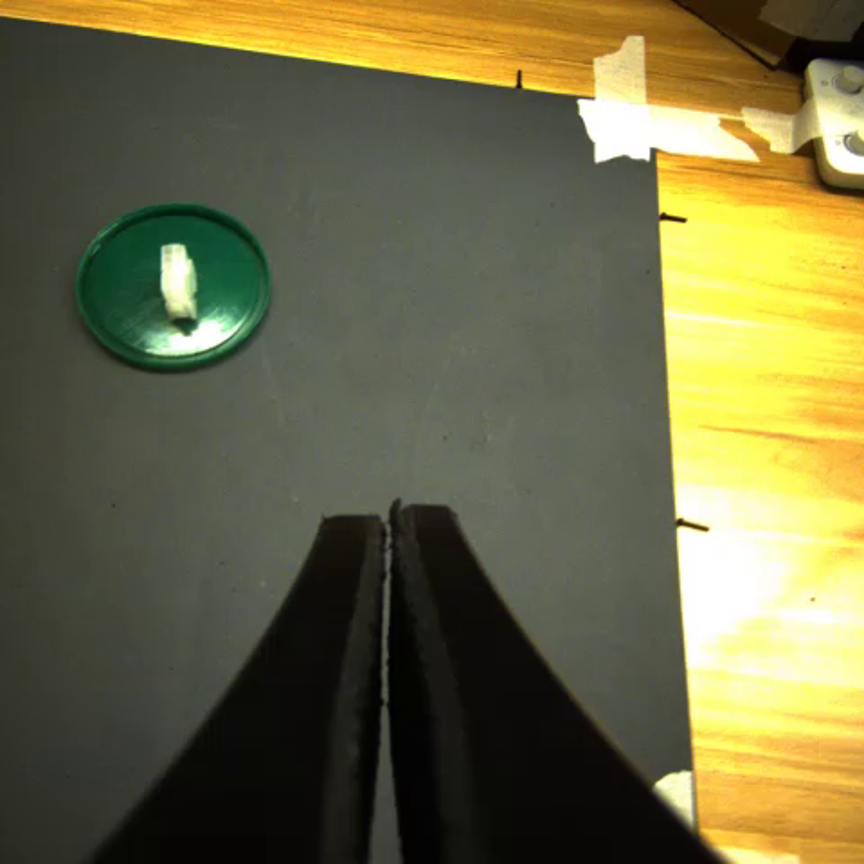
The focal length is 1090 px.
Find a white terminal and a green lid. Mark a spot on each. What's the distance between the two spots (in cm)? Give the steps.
White terminal: pixel (175, 285), depth: about 37.5 cm
Green lid: pixel (224, 288), depth: about 40.1 cm
Gap in the image plane: about 1.3 cm
Depth gap = 40.1 - 37.5 = 2.6 cm
Distance = sqrt(gap in the image plane^2 + depth gap^2) = sqrt(1.3^2 + 2.6^2) = 2.9 cm
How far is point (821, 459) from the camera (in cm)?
40.1
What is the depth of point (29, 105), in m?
0.424
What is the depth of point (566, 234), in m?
0.426
